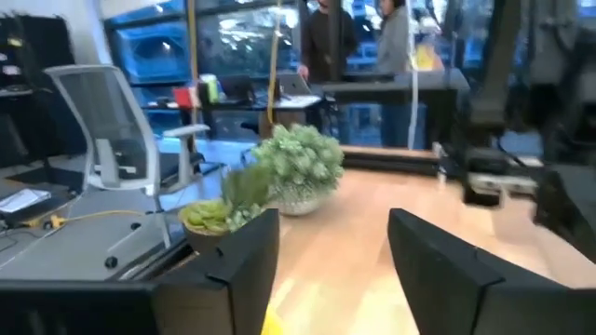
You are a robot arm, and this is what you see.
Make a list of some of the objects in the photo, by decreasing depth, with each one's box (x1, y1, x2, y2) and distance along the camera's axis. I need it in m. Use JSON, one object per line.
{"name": "white paper", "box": [0, 189, 51, 213], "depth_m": 2.451}
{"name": "laptop", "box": [218, 75, 255, 104], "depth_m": 2.381}
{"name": "laptop", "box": [278, 73, 313, 96], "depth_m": 2.356}
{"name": "red box", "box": [173, 87, 193, 109], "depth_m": 2.336}
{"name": "yellow object", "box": [22, 203, 69, 227], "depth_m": 2.332}
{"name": "yellow object", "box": [50, 210, 146, 229], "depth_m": 2.306}
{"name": "gray mesh office chair", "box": [45, 65, 210, 248], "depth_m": 1.605}
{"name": "dark desk", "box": [321, 69, 469, 149], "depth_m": 0.897}
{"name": "green plant in white pot", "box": [252, 125, 344, 215], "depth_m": 0.431}

